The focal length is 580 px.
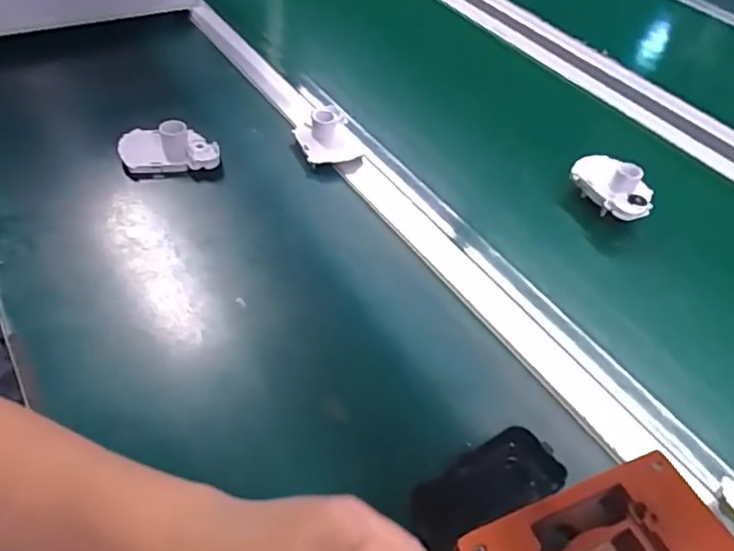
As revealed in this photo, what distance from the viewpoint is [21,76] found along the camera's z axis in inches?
30.26

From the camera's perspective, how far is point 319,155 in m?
0.650

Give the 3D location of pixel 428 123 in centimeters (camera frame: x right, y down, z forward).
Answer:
(11.9, -29.1, 111.0)

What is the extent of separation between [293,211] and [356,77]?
0.667m

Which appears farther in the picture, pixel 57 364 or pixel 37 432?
pixel 57 364

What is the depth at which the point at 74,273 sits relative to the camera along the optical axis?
513 millimetres

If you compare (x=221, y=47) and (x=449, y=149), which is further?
(x=449, y=149)

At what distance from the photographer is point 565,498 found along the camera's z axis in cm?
33.5

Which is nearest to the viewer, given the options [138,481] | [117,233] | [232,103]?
[138,481]

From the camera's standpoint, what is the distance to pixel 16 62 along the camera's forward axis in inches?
29.69

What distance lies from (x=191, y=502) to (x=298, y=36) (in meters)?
1.082

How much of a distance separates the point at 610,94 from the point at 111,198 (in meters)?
0.700

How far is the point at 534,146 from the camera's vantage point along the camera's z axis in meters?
0.971

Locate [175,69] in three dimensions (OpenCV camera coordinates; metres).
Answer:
(-0.265, -0.285, 0.802)

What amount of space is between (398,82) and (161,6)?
0.466 m

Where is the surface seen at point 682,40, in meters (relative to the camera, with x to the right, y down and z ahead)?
(1.098, -0.816, 2.016)

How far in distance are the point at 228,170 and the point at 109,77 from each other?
27.0cm

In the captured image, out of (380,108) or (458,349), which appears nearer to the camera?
(458,349)

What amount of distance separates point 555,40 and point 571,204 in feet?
1.476

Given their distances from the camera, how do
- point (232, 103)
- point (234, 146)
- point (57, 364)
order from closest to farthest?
point (57, 364), point (234, 146), point (232, 103)

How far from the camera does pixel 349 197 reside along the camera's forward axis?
0.615m

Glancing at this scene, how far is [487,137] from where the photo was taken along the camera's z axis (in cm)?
105.1

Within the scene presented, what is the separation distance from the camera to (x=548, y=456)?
401mm
